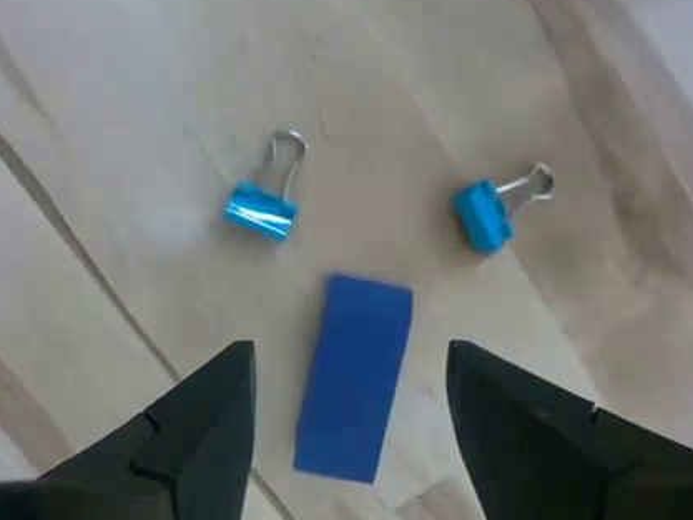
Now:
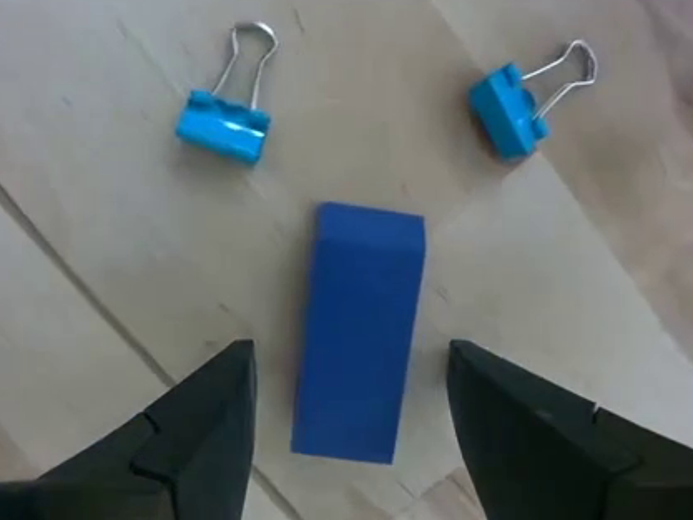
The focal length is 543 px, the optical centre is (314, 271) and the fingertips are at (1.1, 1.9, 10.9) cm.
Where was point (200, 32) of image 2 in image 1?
[247, 136]
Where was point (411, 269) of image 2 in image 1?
[400, 330]
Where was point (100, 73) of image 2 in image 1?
[166, 163]
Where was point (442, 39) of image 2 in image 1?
[436, 155]
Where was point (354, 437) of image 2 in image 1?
[344, 460]
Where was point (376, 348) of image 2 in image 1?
[366, 393]
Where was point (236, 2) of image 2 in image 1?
[277, 115]
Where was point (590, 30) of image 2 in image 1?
[551, 154]
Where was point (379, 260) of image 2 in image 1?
[375, 320]
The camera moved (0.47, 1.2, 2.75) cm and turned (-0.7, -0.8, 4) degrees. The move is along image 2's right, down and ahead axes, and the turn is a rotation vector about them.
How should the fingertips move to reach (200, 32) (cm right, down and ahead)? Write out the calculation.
Match in image 1: (247, 136)
Lens distortion: small
Corrected for the turn = (247, 136) rotated by (0.7, 0.8, -4) degrees = (245, 134)
Disparity in y = 134 - 32 = 102 px
Pixels from centre = 134 - 271 = -137 px
Depth = (focal length · move down - pixels from centre · move ahead) / disparity = (543 · 1.2 - (-137) · 2.75) / 102 = (651.6 - (-376.75)) / 102 = 1028.35 / 102 = 10.1 cm
Right of the camera = (x - centre x) · depth / focal length = (200 - 314) · 10.1 / 543 = -2.1 cm
Down from the camera = (y - centre y) · depth / focal length = (32 - 271) · 10.1 / 543 = -4.4 cm
From the fingertips = (right, down, depth) - fingertips = (-2.1, -4.4, 10.1) - (1.1, 1.9, 10.9) = (-3.2, -6.3, -0.8) cm
Would closing now pinch that exact spot? no
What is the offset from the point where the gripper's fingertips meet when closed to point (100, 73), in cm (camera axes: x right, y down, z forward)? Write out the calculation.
Match in image 1: (166, 163)
Lens distortion: small
Corrected for the turn = (166, 163) rotated by (0.7, 0.8, -4) degrees = (166, 167)
Disparity in y = 167 - 73 = 94 px
Pixels from centre = 167 - 271 = -104 px
Depth = (focal length · move down - pixels from centre · move ahead) / disparity = (543 · 1.2 - (-104) · 2.75) / 94 = (651.6 - (-286)) / 94 = 937.6 / 94 = 10.0 cm
Right of the camera = (x - centre x) · depth / focal length = (100 - 314) · 10.0 / 543 = -3.9 cm
Down from the camera = (y - centre y) · depth / focal length = (73 - 271) · 10.0 / 543 = -3.6 cm
From the fingertips = (right, down, depth) - fingertips = (-3.9, -3.6, 10.0) - (1.1, 1.9, 10.9) = (-5.0, -5.5, -0.9) cm
Would closing now pinch that exact spot? no
